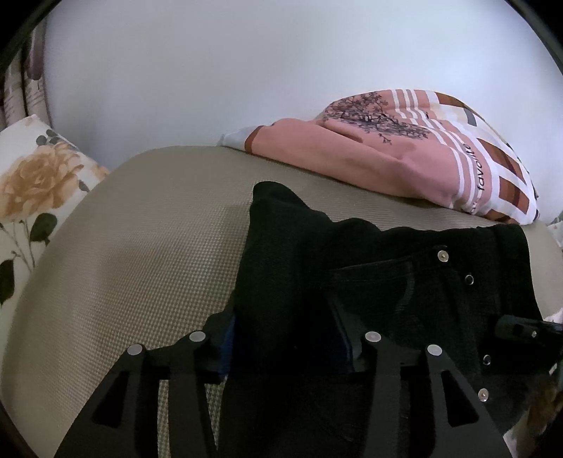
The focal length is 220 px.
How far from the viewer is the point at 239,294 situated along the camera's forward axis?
11.9 cm

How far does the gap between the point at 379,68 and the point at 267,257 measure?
0.41 meters

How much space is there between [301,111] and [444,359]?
0.42 metres

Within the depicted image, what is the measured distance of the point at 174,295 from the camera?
14.6 cm

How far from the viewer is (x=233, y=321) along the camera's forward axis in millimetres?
103

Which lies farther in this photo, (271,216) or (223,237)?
(223,237)

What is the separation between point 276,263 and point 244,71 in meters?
0.38

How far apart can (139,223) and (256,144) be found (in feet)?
0.63

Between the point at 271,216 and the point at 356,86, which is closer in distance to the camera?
the point at 271,216

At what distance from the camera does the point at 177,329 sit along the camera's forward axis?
0.421ft

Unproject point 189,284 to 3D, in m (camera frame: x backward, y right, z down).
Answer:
(-0.154, -0.071, 0.035)

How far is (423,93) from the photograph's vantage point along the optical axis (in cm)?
28.6

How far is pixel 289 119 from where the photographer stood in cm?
29.4

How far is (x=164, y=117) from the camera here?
37.3 cm

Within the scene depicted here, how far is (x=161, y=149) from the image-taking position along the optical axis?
1.074ft

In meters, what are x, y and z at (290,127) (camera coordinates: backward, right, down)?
(-0.273, 0.012, -0.153)

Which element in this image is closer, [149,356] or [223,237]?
[149,356]

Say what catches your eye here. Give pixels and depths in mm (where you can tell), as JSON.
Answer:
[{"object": "floral pillow", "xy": [32, 187]}, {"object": "pink striped printed pillow", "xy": [405, 155], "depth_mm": 205}, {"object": "beige woven cushion", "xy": [141, 254], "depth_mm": 169}]
